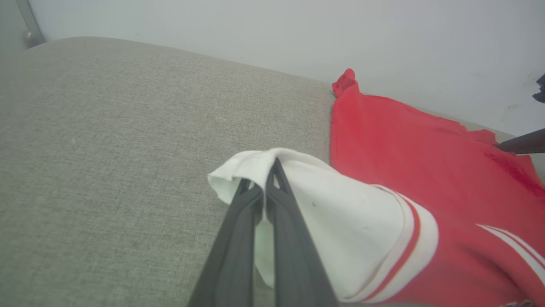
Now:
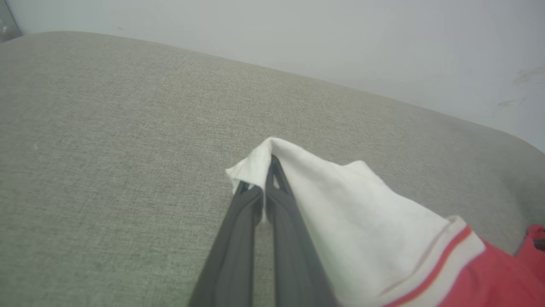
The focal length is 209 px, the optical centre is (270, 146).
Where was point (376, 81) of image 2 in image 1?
[383, 84]
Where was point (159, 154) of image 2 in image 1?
[184, 148]
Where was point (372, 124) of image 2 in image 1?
[380, 124]
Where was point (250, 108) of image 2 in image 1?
[264, 109]
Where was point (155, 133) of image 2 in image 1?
[179, 130]
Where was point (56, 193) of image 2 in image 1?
[94, 181]
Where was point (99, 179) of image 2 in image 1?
[132, 170]
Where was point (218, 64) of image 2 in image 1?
[232, 68]
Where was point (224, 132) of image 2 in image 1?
[241, 130]
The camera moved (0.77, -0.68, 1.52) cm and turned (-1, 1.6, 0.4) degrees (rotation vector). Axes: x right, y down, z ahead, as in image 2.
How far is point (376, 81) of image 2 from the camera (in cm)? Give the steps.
Match in image 1: (383, 84)
Lens distortion: small
With the camera's turn undone = (383, 84) rotated by (1, -1.6, -0.4) degrees = (376, 80)
Disparity in y = 80 - 81 = -1 px, too small to triangulate
Depth ≈ 57.5 cm
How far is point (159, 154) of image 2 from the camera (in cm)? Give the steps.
Match in image 1: (184, 148)
Lens distortion: small
With the camera's turn undone = (184, 148) rotated by (1, -1.6, -0.4) degrees = (177, 145)
Disparity in x = 177 - 159 = 18 px
Pixels from centre = 177 - 270 = -93 px
Depth = (focal length * move right - pixels from centre * move ahead) / disparity = (209 * 0.77 - (-93) * 1.52) / 18 = (160.93 - (-141.36)) / 18 = 302.29 / 18 = 16.8 cm
